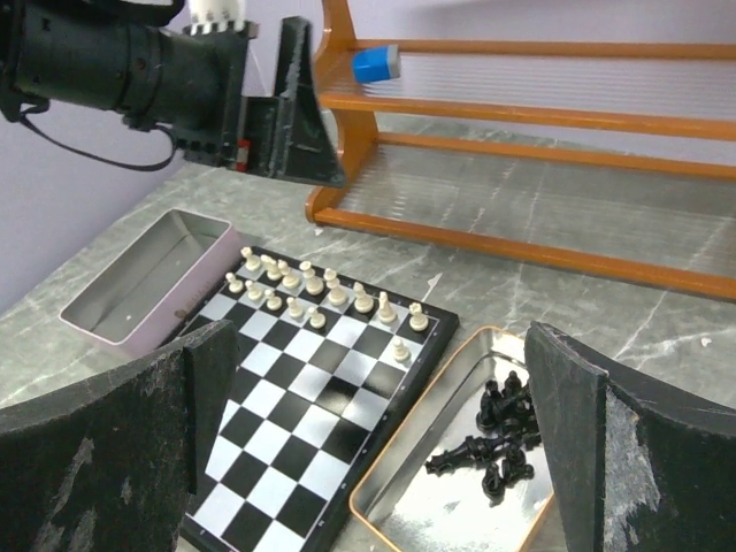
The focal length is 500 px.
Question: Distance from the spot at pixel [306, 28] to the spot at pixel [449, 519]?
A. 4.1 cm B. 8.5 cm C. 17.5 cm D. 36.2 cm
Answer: D

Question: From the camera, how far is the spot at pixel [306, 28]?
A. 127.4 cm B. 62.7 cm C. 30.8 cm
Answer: C

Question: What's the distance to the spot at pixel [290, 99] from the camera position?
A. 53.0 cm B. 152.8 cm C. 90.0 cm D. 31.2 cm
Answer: D

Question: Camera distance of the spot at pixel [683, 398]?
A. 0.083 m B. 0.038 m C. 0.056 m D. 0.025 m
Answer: A

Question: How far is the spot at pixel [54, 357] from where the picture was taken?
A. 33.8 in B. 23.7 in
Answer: B

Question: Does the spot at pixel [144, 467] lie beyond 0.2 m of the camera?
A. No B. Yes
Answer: A

